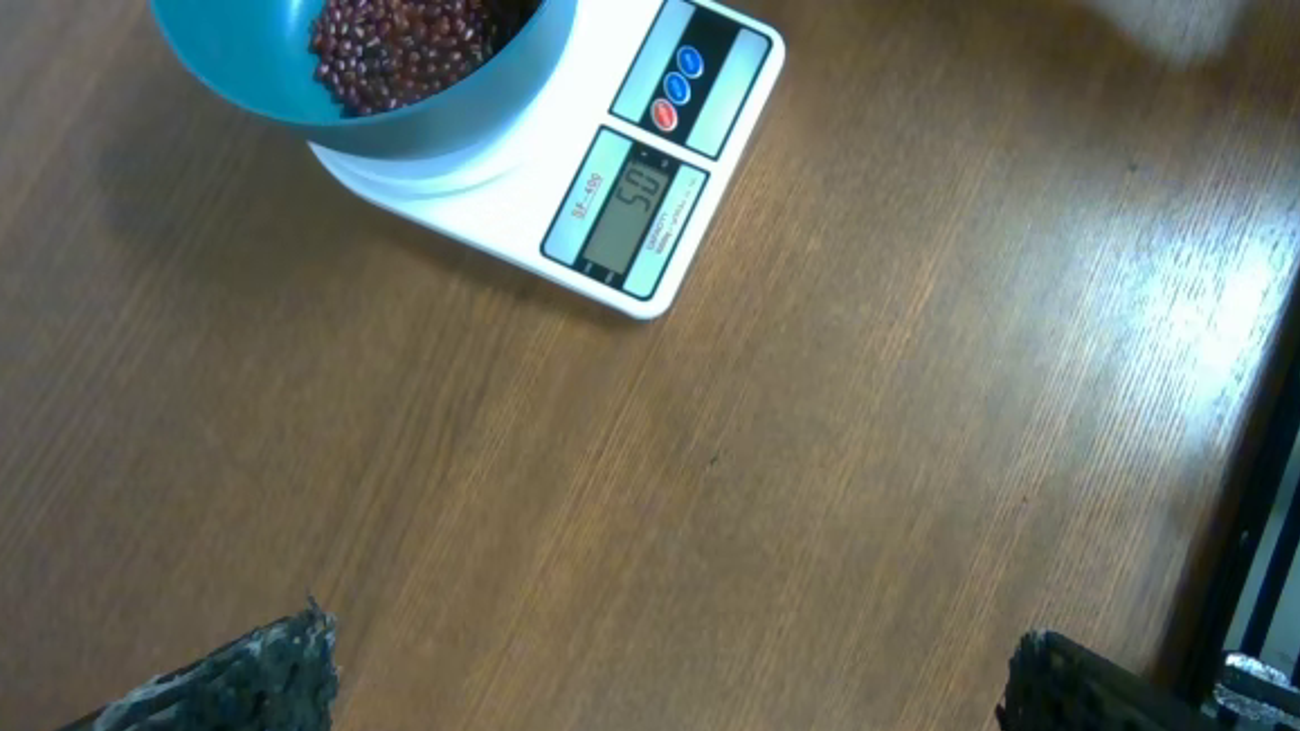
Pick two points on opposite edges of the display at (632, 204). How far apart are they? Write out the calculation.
Actual size: about 5.0 cm
Opposite edges: (604, 266), (650, 168)
Apparent size = sqrt((650 - 604)^2 + (266 - 168)^2) = 108 px
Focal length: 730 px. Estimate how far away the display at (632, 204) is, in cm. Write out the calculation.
Depth = focal length * actual size / apparent size = 730 * 5.0 / 108 = 33.8 cm
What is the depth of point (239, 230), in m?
0.366
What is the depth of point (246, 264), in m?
0.362
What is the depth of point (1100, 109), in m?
0.342
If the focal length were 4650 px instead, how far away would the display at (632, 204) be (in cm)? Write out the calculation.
Depth = focal length * actual size / apparent size = 4650 * 5.0 / 108 = 215.3 cm
